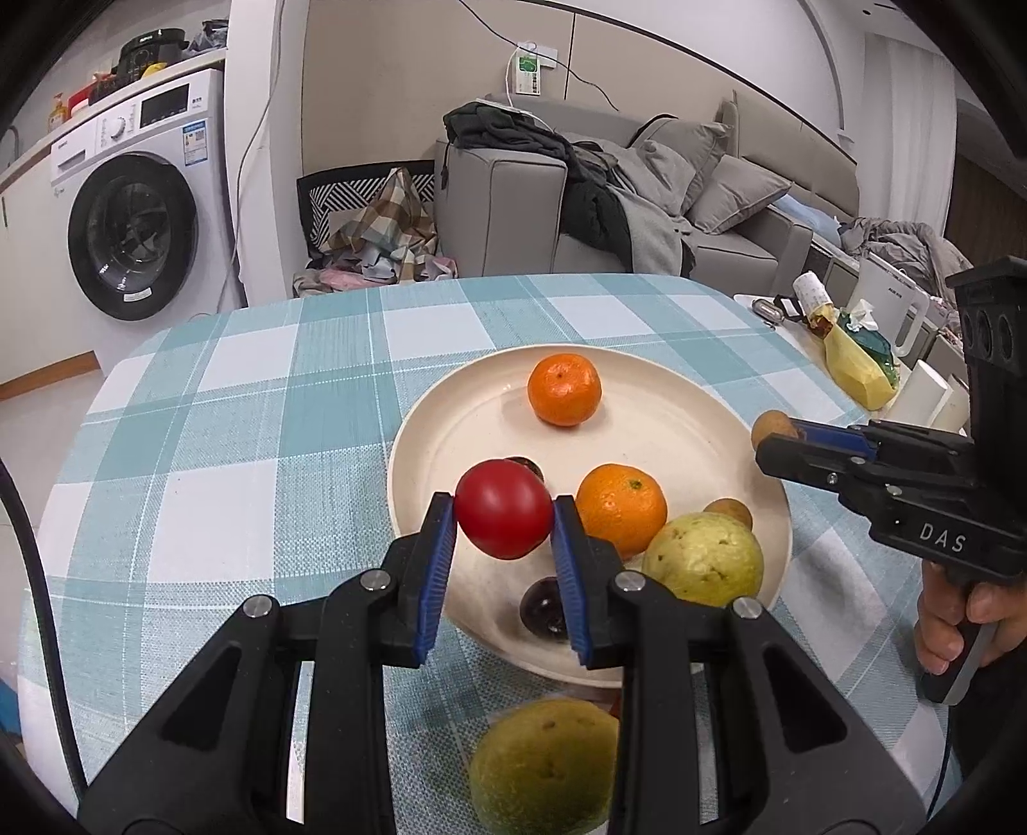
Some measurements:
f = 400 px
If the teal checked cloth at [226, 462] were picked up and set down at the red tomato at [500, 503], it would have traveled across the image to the right.
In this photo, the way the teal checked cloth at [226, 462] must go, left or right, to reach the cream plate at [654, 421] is right.
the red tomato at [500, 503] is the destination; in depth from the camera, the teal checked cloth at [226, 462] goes closer
